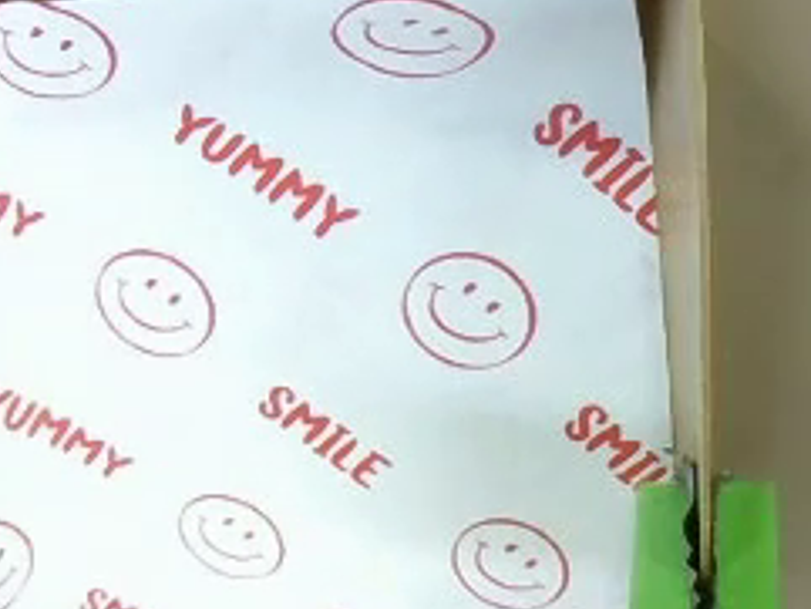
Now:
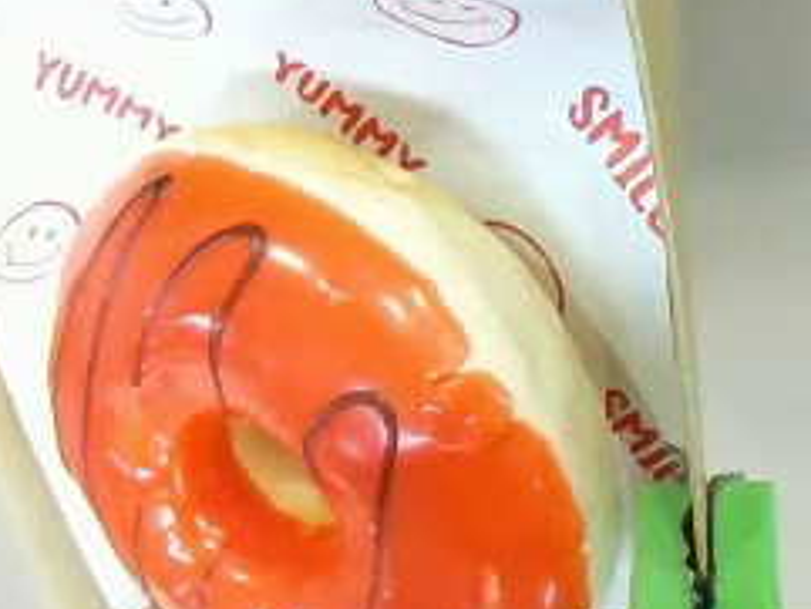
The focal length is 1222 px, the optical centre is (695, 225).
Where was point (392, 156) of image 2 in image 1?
moved
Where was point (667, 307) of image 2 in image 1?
moved
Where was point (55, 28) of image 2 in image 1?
moved
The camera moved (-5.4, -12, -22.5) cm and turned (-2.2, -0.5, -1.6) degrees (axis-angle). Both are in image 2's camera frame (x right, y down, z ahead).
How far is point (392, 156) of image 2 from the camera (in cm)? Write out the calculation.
Match in image 1: it moved, so can't triangulate
Depth ~ 13.4 cm
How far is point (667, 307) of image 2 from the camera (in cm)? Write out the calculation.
Match in image 1: it moved, so can't triangulate
Depth ~ 14.2 cm
